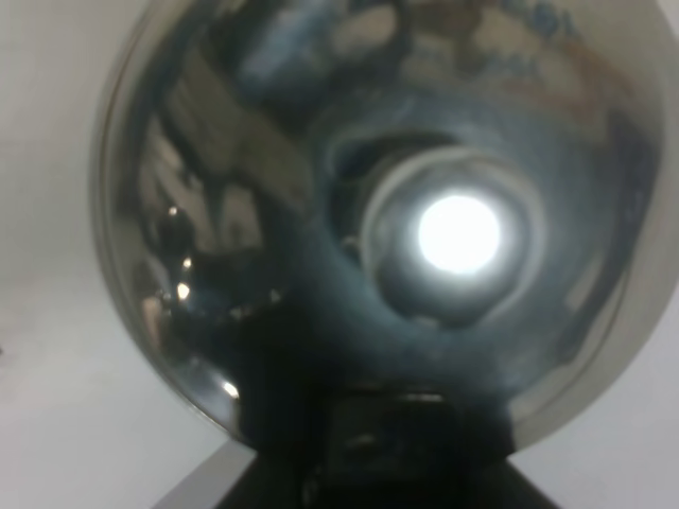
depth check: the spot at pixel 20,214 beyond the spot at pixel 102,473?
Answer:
No.
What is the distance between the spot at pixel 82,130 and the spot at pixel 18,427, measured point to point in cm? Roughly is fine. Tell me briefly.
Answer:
I'd say 16cm.
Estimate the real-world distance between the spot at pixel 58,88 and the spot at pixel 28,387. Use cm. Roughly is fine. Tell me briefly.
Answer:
Just about 14cm.
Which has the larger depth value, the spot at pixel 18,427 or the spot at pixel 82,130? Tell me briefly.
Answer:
The spot at pixel 18,427 is more distant.
